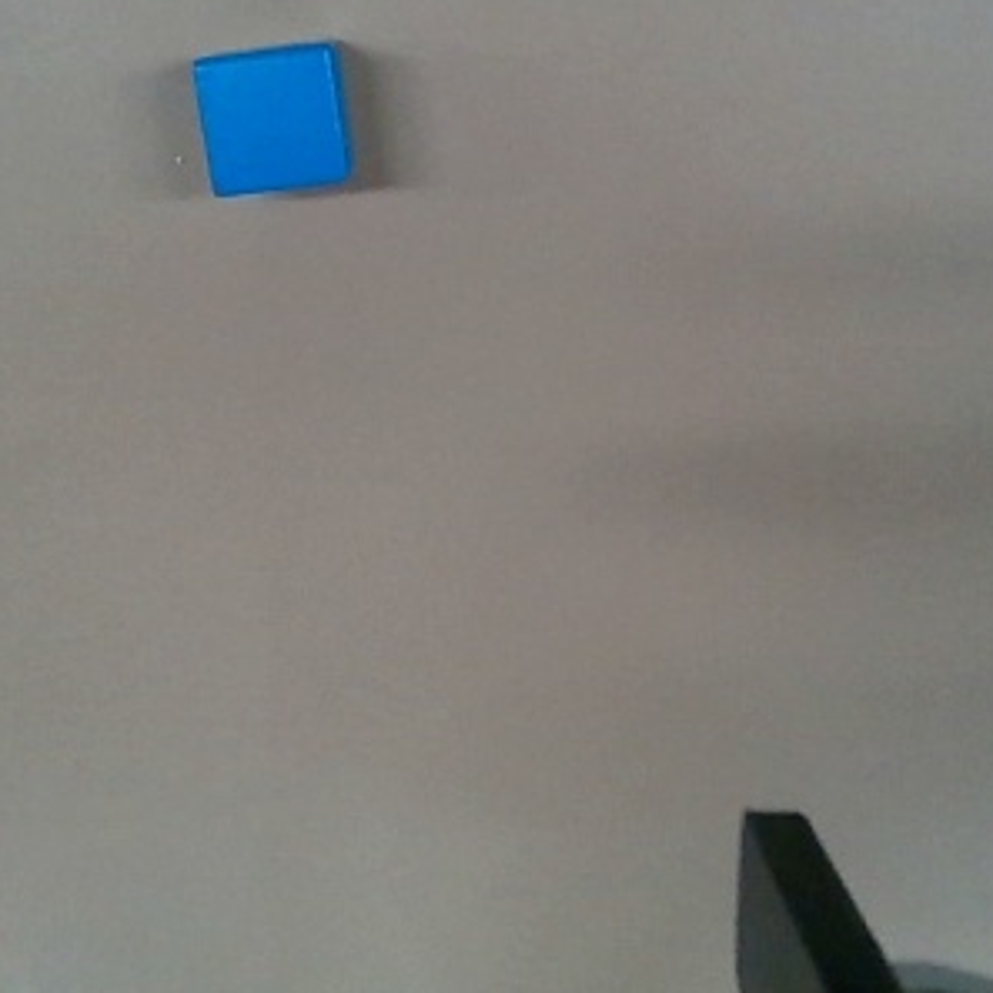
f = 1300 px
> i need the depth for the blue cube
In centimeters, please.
46.3 cm
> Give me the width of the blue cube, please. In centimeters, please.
5.3 cm
